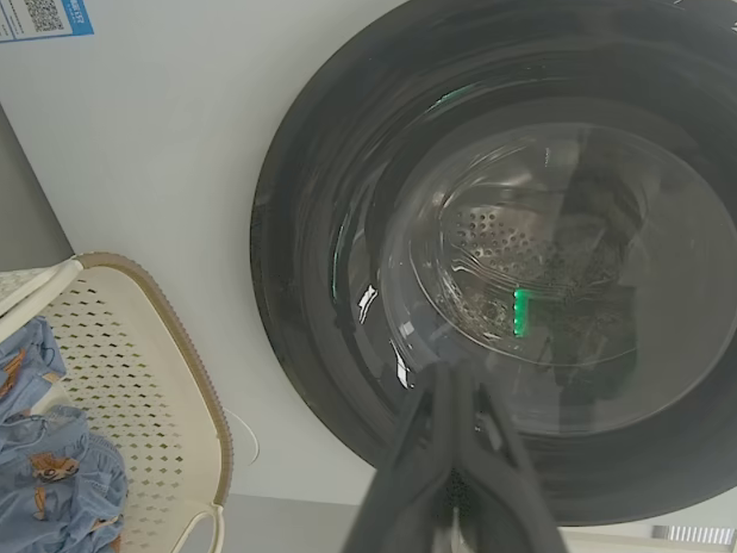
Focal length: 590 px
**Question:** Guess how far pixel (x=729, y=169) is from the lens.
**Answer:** approx. 13.9 inches

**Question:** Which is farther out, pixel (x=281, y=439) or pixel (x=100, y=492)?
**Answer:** pixel (x=281, y=439)

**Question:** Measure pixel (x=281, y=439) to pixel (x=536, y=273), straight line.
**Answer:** approx. 12.8 inches

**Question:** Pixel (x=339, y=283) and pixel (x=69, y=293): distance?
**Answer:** approx. 8.5 inches

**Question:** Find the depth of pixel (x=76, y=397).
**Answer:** approx. 23.1 inches

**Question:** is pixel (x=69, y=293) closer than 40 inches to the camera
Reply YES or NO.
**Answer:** YES

